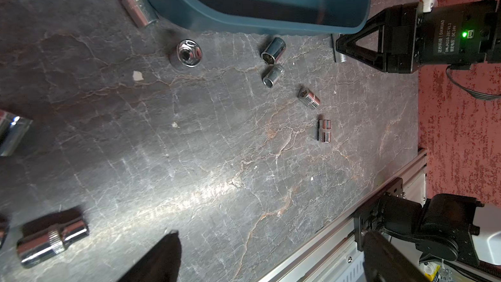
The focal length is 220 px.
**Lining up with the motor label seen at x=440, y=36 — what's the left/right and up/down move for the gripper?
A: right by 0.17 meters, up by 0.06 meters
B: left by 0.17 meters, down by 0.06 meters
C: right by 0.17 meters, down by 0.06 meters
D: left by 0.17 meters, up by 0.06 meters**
A: right by 0.17 meters, up by 0.06 meters

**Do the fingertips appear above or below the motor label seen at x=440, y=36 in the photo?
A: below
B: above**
A: below

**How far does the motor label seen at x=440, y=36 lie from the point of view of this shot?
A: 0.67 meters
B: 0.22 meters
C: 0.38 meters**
B: 0.22 meters

